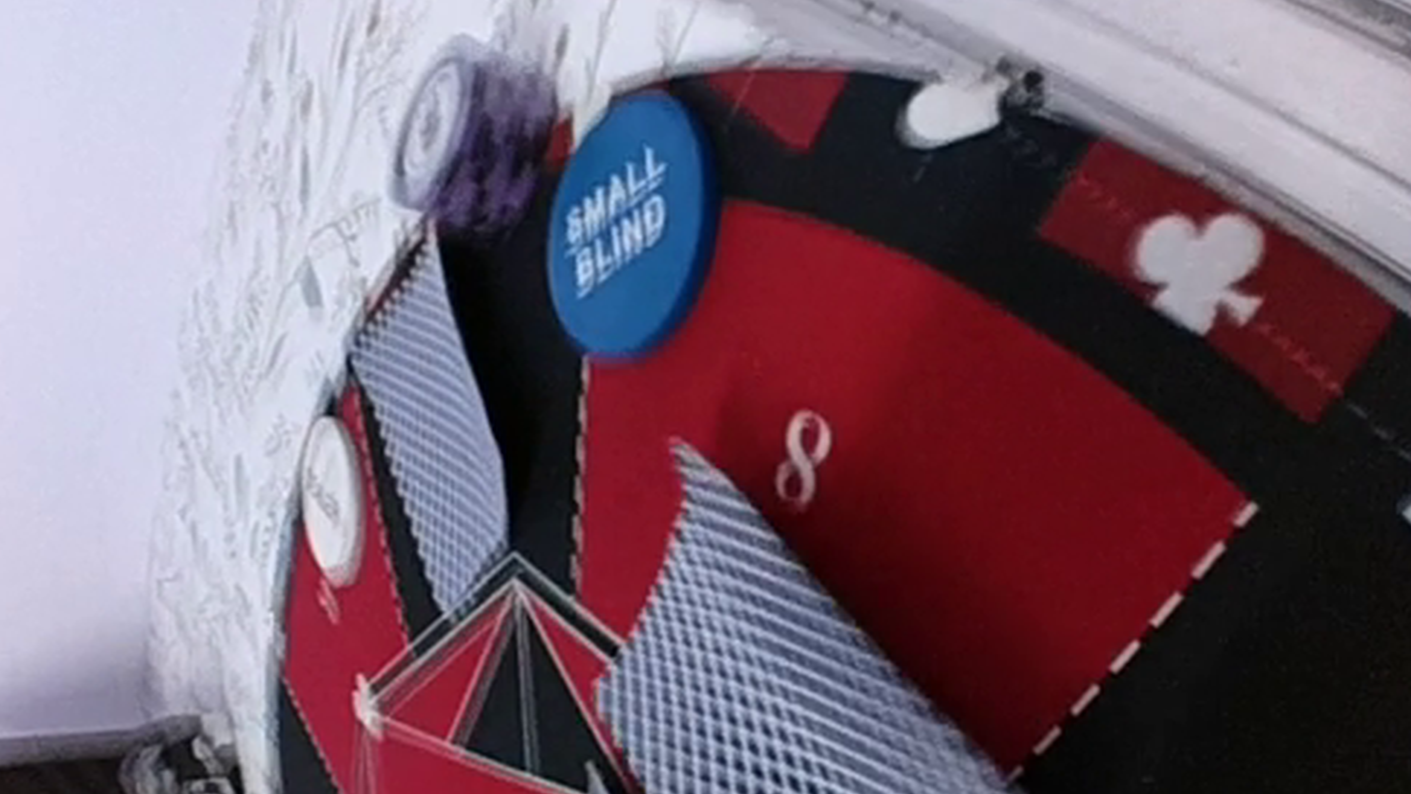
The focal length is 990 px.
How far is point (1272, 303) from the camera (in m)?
0.10
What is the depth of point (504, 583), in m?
0.21
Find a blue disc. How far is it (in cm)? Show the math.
Pixel: (638, 196)
Endpoints: (616, 355), (651, 93)
Apparent size = √((651 − 616)² + (355 − 93)²) = 264 px
Physical size ≈ 4.7 cm
Depth = focal length × physical size / apparent size = 990 × 4.7 / 264 = 17.6 cm
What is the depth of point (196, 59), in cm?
43.7
